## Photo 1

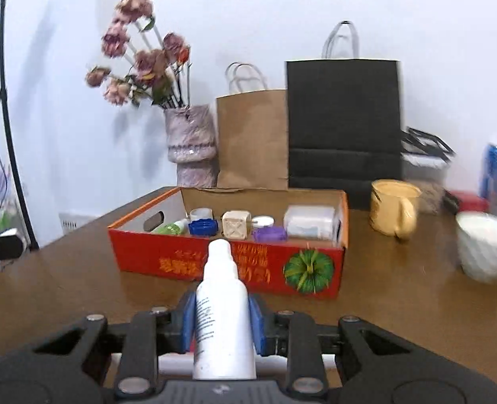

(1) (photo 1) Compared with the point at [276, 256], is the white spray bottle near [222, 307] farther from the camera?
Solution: no
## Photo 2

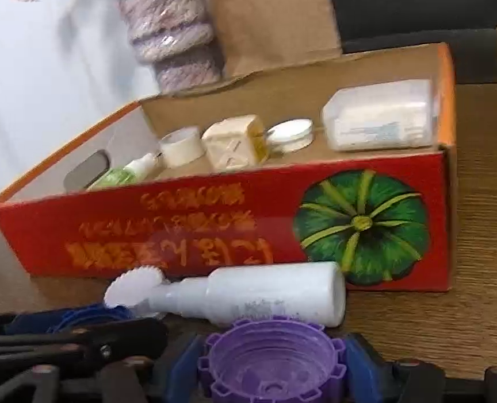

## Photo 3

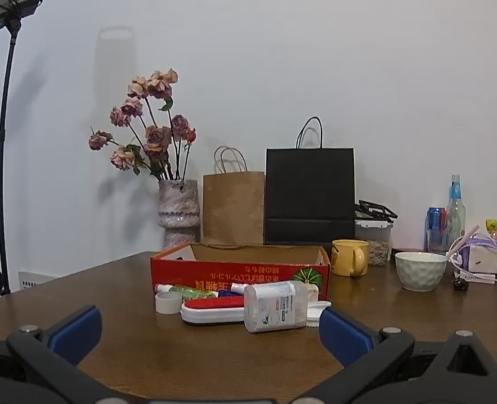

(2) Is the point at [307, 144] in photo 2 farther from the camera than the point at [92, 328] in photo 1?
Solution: yes
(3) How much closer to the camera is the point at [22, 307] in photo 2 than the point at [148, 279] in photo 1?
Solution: 4.2 inches
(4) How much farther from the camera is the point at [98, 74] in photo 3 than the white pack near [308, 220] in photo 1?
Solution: 28.3 inches
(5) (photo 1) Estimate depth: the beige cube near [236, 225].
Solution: about 19.7 inches
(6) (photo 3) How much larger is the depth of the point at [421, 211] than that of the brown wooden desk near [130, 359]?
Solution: about 24.2 inches
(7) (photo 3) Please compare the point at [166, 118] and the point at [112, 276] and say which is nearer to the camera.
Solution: the point at [112, 276]
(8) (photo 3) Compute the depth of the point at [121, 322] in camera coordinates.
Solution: about 17.9 inches
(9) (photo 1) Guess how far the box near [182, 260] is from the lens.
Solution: about 14.7 inches
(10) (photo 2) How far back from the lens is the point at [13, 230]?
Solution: about 11.8 inches
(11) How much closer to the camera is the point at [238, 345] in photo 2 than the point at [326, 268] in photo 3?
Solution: 16.8 inches
